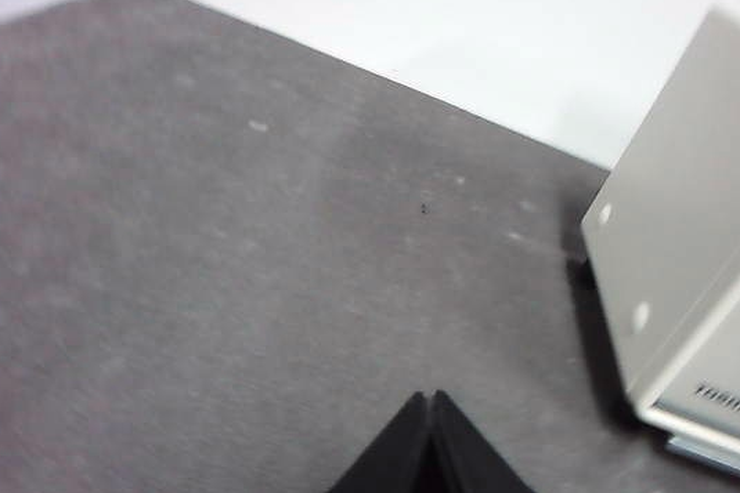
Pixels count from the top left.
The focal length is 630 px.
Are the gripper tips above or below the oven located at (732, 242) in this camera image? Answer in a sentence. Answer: The gripper tips appear below the oven located at (732, 242) in the camera image.
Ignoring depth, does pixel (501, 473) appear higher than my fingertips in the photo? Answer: No.
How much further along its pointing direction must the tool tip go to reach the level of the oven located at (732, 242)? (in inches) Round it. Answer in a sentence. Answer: The gripper's remaining advance to be level with the oven located at (732, 242) is 7 inches.
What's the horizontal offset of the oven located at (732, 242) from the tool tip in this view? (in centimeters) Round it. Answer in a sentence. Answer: To be in line with the oven located at (732, 242), the fingertips should slide 14 centimeters to the right.
